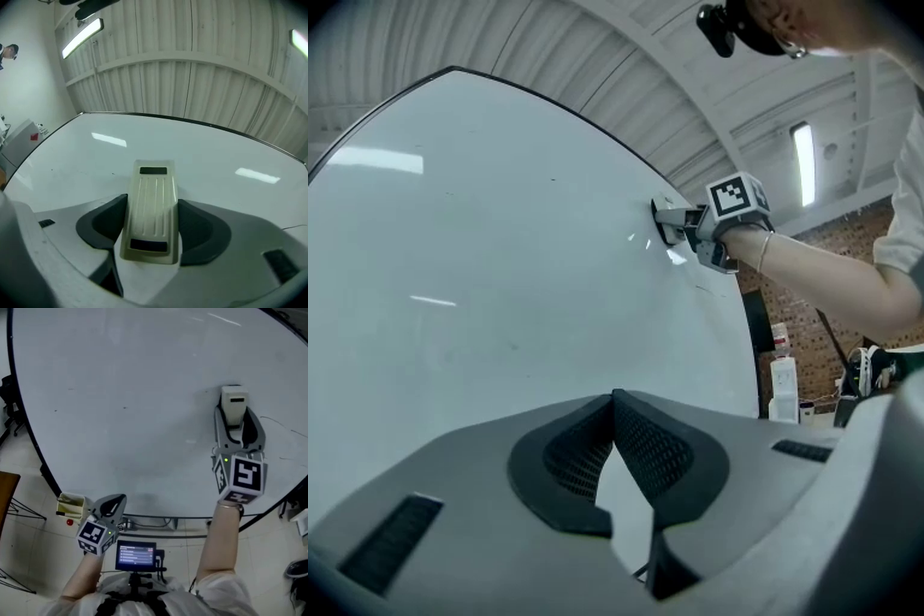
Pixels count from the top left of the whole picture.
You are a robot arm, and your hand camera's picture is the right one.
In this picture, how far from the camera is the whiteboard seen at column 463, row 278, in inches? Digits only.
4.4

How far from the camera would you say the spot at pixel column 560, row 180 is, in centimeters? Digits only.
19.9

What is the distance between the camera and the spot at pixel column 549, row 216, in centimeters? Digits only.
17.7

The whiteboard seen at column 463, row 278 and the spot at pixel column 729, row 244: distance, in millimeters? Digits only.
338

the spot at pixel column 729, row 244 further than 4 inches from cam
Yes.

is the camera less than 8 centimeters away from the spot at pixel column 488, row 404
No.

